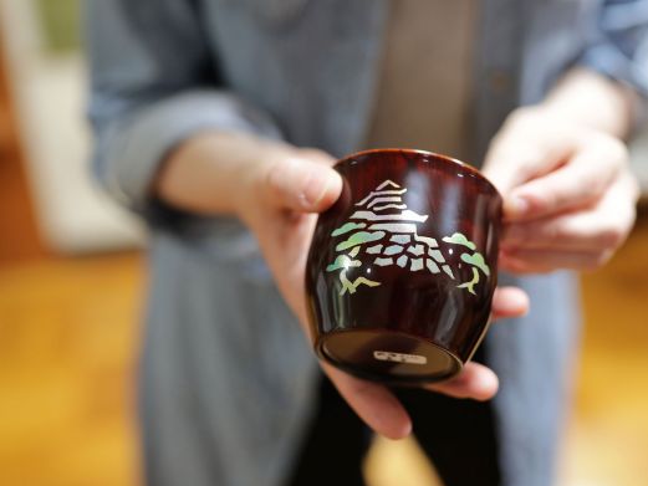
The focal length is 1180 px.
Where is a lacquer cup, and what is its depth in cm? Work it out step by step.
Location: (403, 266)
Endpoints: (381, 380), (425, 152)
Apparent size = sqrt((425 - 381)**2 + (380 - 152)**2) = 232 px
Physical size ~ 9.4 cm
Distance = focal length * physical size / apparent size = 1180 * 9.4 / 232 = 47.8 cm
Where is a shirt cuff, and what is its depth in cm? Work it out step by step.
Location: (164, 134)
Endpoints: (97, 172), (241, 102)
Apparent size = sqrt((241 - 97)**2 + (172 - 102)**2) = 160 px
Physical size ~ 8.3 cm
Distance = focal length * physical size / apparent size = 1180 * 8.3 / 160 = 61.2 cm
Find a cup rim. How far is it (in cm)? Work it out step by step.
Location: (425, 153)
Endpoints: (335, 162), (496, 188)
Apparent size = sqrt((496 - 335)**2 + (188 - 162)**2) = 163 px
Physical size ~ 6.7 cm
Distance = focal length * physical size / apparent size = 1180 * 6.7 / 163 = 48.5 cm
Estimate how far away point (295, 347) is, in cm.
68.4
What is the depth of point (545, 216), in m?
0.515
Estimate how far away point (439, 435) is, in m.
0.705
